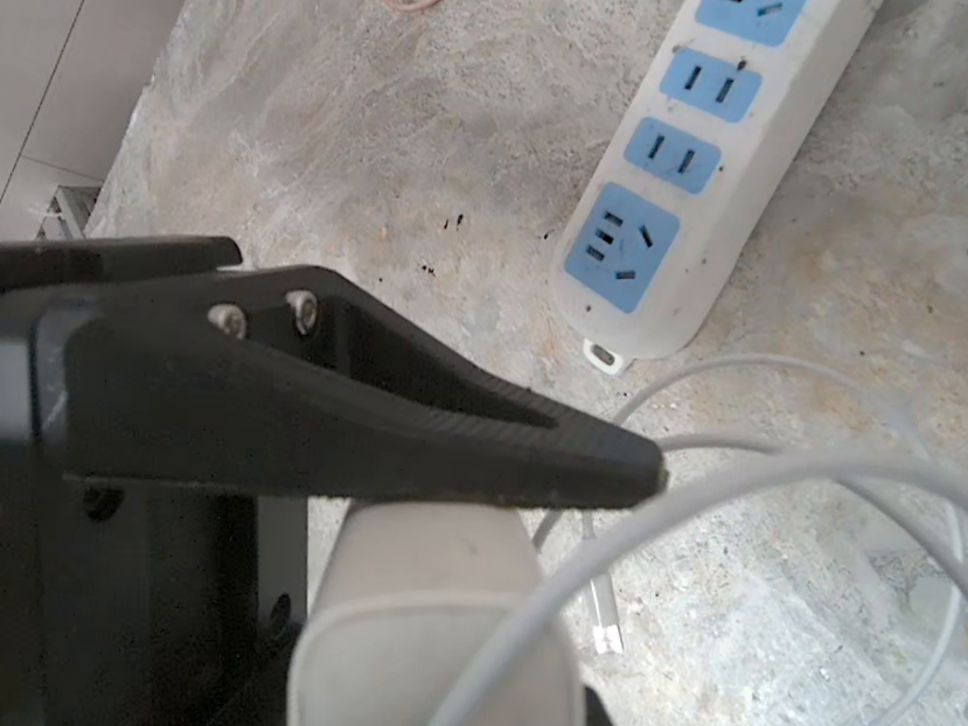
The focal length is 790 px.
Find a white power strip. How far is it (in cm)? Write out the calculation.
Pixel: (809, 67)
Endpoints: (678, 10), (830, 93)
Size in pixels = √((830 - 678)² + (93 - 10)²) = 173 px
Real size ≈ 5.6 cm
Distance = focal length · real size / size in pixels = 790 · 5.6 / 173 = 25.6 cm
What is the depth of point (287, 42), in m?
0.488
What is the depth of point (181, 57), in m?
0.584
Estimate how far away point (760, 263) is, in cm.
26.6
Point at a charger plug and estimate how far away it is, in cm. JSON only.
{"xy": [432, 625], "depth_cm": 7.0}
